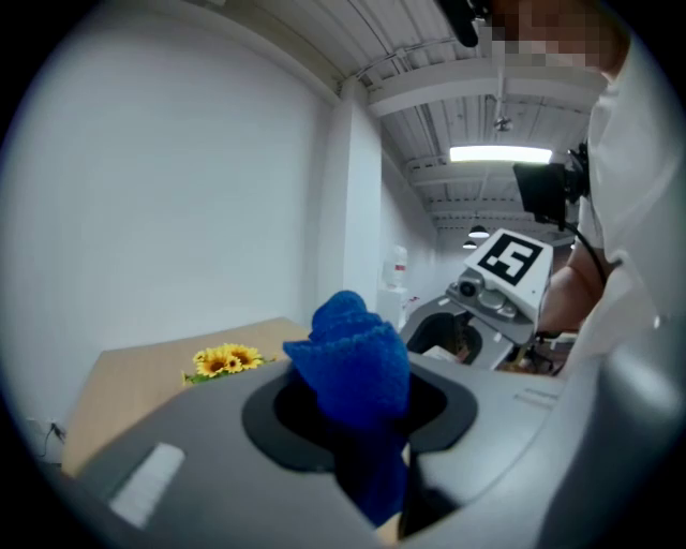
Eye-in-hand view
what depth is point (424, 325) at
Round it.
Maybe 17 centimeters.

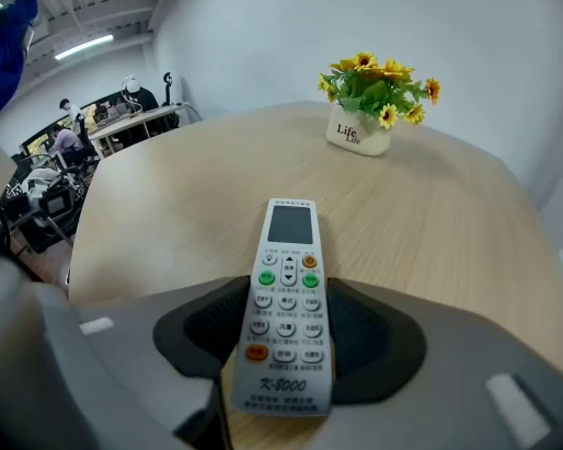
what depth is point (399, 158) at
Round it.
Maybe 23 centimeters.

